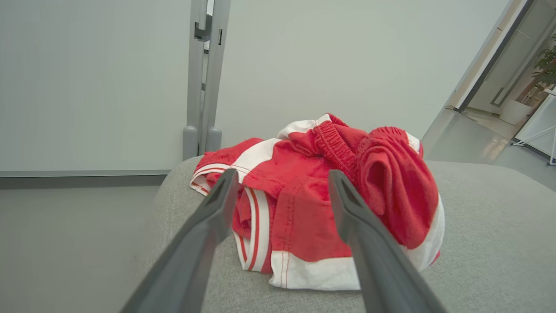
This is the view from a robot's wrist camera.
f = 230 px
Work out how far the spot at pixel (140, 38) is from the camera's viewpoint. Give it in inches.
=> It's roughly 19 inches from the lens.
Work out how far the clothing @ (311, 204) is from the camera's viewpoint. Give it in inches.
=> It's roughly 7 inches from the lens.
Work out how far the spot at pixel (280, 180) is from the camera's viewpoint. Give it in inches.
=> It's roughly 8 inches from the lens.
Work out how far the spot at pixel (227, 196) is from the camera's viewpoint. Give it in inches.
=> It's roughly 4 inches from the lens.
Work out how far the spot at pixel (80, 201) is from the camera's viewpoint. Give it in inches.
=> It's roughly 24 inches from the lens.
Work out how far the spot at pixel (73, 100) is from the camera's viewpoint. Give it in inches.
=> It's roughly 20 inches from the lens.
I need the actual distance from the spot at pixel (80, 201) to the clothing @ (311, 204), not the on-screen one. Give it in inches.
=> Approximately 28 inches.
How far is the spot at pixel (227, 196) located from the spot at pixel (210, 132) (inches)?
=> roughly 24 inches
